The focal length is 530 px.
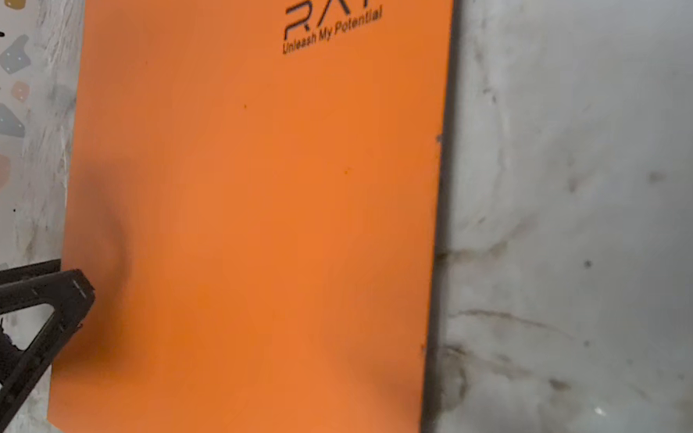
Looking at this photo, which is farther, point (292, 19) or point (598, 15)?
point (292, 19)

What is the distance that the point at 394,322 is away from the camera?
12.0 cm

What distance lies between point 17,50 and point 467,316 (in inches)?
23.78

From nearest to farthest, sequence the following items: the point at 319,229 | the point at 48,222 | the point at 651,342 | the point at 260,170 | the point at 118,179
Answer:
the point at 651,342, the point at 319,229, the point at 260,170, the point at 118,179, the point at 48,222

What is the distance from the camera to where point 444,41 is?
4.64 inches

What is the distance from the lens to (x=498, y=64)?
10.8cm

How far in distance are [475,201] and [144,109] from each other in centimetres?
17.0

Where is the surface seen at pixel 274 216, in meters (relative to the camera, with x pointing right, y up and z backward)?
(-0.022, 0.000, -0.157)

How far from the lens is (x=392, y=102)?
12.8 centimetres

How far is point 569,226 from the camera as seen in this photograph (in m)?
0.093

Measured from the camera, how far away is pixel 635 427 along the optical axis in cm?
8.1

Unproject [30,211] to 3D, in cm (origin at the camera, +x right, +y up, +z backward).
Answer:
(-27.6, 0.3, -45.5)

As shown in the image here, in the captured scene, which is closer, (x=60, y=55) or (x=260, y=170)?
(x=260, y=170)

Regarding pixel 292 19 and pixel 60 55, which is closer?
pixel 292 19

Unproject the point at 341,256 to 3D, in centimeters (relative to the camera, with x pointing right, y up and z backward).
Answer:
(-0.2, -1.0, -13.5)

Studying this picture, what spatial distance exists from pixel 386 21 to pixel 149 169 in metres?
0.131

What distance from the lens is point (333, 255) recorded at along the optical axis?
13.7 cm

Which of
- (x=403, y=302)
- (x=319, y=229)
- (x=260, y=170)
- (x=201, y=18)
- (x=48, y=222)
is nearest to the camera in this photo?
(x=403, y=302)

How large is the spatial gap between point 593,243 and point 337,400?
7.2 cm

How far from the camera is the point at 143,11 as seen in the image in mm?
237

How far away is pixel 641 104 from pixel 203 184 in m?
0.142

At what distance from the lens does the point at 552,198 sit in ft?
0.314

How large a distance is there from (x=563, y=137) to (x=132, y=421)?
20.3 cm
